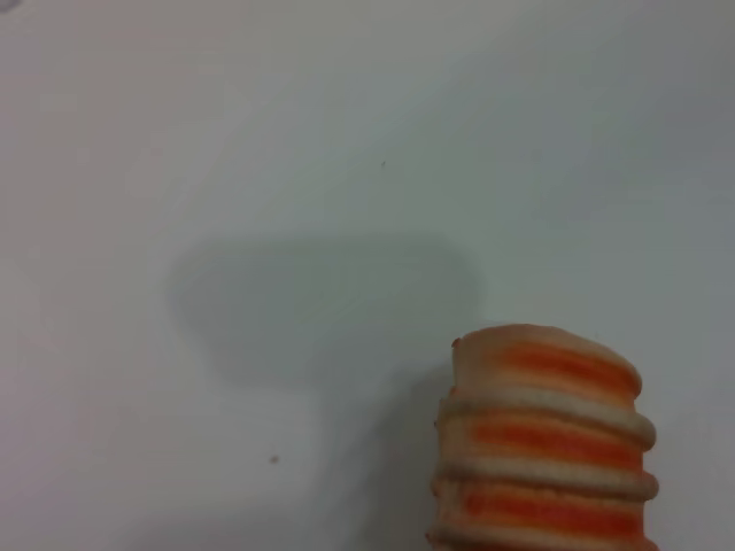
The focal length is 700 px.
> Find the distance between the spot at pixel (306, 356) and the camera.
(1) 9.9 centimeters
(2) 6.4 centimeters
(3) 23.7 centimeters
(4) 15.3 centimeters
(3)
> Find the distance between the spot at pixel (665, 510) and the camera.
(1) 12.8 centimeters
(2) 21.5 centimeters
(2)
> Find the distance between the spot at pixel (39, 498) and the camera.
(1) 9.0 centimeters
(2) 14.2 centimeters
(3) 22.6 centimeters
(3)
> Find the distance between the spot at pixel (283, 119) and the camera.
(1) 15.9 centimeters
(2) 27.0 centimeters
(2)
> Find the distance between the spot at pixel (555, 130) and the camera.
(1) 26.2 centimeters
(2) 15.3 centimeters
(1)
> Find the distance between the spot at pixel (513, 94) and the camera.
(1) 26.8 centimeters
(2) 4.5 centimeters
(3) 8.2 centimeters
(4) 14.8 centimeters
(1)
